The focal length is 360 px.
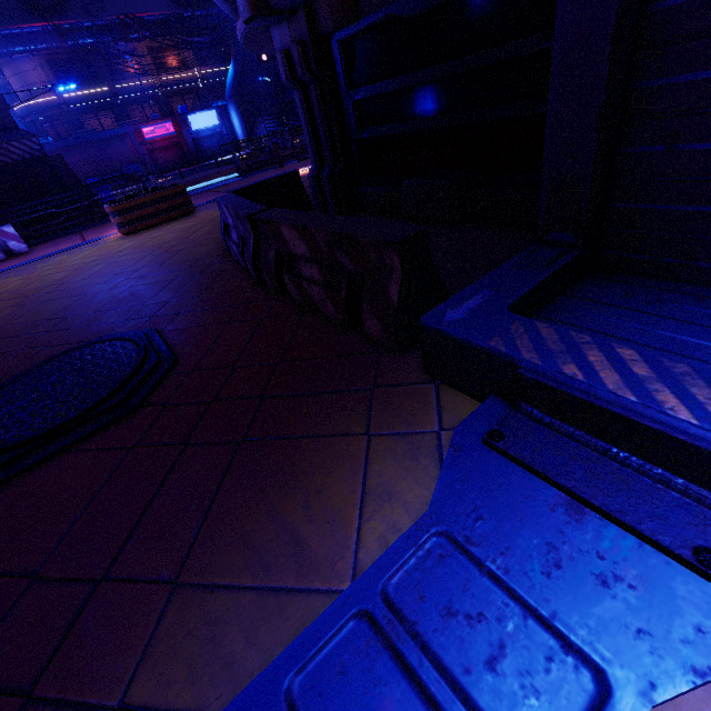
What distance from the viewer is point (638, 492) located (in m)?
1.46

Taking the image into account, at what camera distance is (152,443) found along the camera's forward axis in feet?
8.57

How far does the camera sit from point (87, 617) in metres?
1.69

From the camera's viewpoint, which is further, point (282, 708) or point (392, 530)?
point (392, 530)

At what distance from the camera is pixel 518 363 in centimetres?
187

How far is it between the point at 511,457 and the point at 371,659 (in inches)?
40.5

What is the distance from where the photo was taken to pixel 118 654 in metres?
1.54

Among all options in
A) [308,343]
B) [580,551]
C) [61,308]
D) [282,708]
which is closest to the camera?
[282,708]

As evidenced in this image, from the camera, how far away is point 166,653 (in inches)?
59.1

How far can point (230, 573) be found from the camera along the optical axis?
1718 millimetres

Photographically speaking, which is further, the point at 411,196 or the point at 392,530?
the point at 411,196

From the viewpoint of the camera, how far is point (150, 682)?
143cm

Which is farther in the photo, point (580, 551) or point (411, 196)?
point (411, 196)

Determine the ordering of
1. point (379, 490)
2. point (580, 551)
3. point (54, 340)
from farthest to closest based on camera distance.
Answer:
1. point (54, 340)
2. point (379, 490)
3. point (580, 551)

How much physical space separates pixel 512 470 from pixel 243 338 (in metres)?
2.81

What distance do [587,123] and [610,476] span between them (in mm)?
2229

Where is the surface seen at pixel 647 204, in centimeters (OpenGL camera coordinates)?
(202, 104, -246)

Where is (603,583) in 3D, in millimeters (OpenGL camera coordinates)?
(909, -836, -1302)

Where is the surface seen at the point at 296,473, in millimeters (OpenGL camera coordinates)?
(-354, -705, -2119)

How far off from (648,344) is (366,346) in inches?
74.9

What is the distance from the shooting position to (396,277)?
2.63 meters

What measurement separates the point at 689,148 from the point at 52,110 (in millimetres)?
54090

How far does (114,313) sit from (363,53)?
17.4 feet
